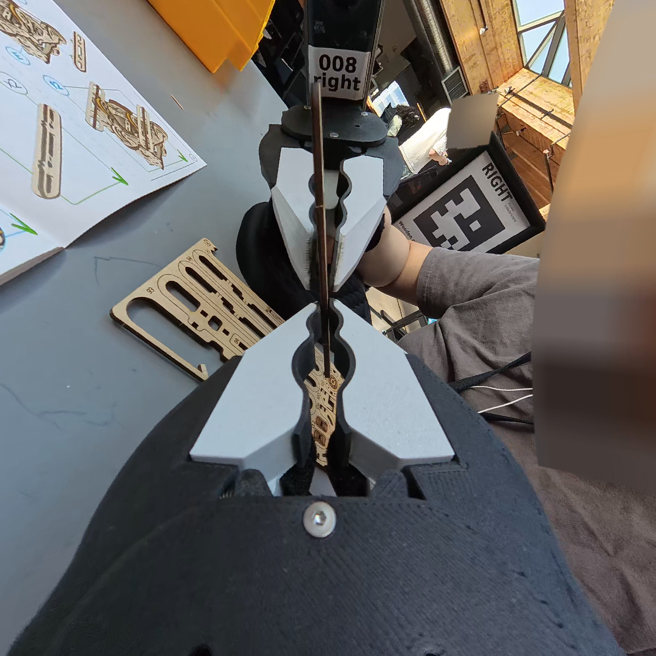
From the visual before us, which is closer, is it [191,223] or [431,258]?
[191,223]

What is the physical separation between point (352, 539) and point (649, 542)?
31.7 cm

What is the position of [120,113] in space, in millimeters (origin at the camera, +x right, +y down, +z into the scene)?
(-132, -136, 174)

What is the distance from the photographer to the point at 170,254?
16.4cm

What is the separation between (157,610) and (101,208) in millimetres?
159

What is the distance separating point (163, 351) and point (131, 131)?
151mm

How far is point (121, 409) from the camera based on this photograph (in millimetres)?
112

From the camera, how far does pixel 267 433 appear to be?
0.228ft

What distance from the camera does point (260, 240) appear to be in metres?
0.22

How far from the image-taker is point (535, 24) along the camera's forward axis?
15.122 ft

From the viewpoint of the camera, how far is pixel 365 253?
37.9 cm

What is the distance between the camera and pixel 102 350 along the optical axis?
0.12 m

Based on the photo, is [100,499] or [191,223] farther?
[191,223]

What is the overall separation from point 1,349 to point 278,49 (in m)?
2.44

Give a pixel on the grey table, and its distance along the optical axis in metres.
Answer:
(71,390), 0.103 metres

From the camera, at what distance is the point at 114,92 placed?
179mm

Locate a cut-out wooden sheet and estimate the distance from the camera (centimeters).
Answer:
(199, 305), 16.0 centimeters

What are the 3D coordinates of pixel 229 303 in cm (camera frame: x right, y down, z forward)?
(-6.4, -1.6, 17.9)

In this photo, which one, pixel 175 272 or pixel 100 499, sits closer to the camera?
pixel 100 499
